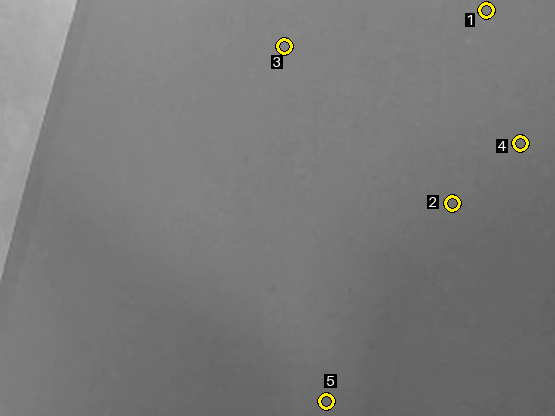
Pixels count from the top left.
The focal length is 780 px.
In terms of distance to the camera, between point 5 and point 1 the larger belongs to point 5.
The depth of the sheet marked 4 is 6.6 cm.
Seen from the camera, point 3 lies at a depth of 8.4 cm.
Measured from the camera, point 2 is 7.3 cm away.
